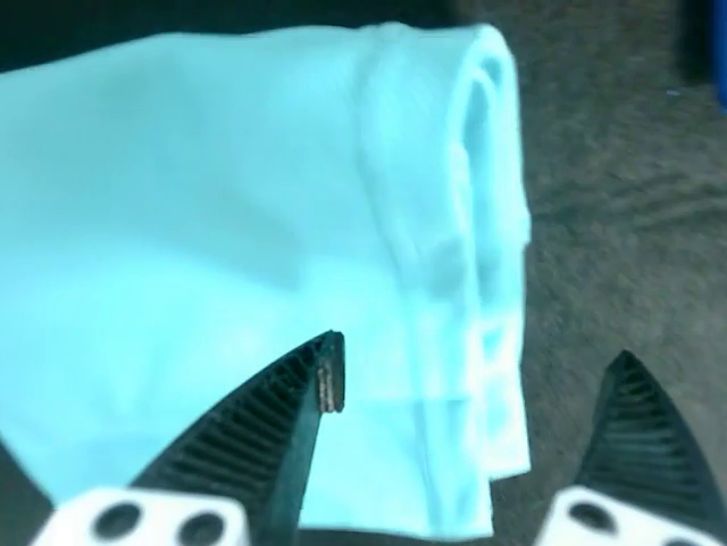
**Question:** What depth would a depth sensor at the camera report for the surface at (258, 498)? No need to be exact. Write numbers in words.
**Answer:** eight centimetres

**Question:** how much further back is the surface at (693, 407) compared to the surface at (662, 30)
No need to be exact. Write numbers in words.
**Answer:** five centimetres

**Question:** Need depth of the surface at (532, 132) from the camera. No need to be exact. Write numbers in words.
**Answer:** fourteen centimetres

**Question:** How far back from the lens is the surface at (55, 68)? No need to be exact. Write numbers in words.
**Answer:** fourteen centimetres

